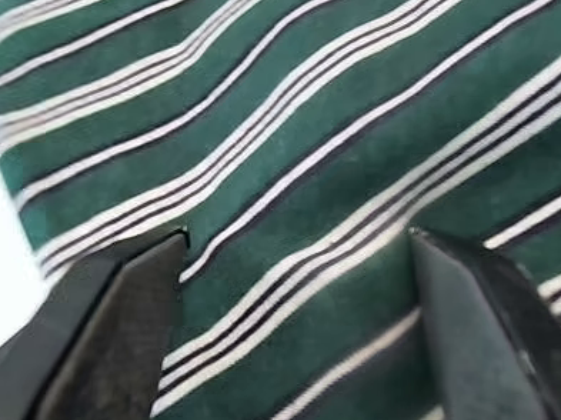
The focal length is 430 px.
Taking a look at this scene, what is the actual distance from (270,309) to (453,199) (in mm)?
48

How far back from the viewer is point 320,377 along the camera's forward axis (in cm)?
9.2

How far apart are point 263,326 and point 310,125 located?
0.050 m

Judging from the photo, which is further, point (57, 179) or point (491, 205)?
point (57, 179)

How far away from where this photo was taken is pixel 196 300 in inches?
4.15

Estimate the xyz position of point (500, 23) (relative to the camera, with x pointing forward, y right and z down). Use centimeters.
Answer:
(9.7, 5.0, -4.3)

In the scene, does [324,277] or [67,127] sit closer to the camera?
[324,277]

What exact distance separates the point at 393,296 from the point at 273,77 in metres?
0.066

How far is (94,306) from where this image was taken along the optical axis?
0.213ft

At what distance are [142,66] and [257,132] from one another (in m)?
0.050

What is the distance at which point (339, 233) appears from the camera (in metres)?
0.101

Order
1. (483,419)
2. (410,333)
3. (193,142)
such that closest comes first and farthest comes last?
(483,419), (410,333), (193,142)

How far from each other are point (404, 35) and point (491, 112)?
0.030 meters

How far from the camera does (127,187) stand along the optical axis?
126mm

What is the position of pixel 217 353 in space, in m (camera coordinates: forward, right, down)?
(0.099, -0.014, 0.032)

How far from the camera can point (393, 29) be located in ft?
0.356

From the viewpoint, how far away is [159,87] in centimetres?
13.3

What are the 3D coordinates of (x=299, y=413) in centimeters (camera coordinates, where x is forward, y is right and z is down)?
(9.1, 0.4, 4.2)

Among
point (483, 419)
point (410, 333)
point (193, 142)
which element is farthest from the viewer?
point (193, 142)

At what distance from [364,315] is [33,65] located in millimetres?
134

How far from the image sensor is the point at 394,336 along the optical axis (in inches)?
3.52

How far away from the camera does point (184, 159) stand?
0.124 m
